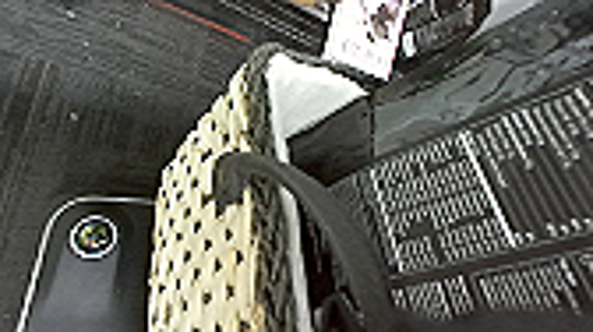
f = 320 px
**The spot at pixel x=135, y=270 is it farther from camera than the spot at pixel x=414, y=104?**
yep

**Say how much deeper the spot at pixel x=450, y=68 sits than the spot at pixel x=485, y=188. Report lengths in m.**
0.035 m

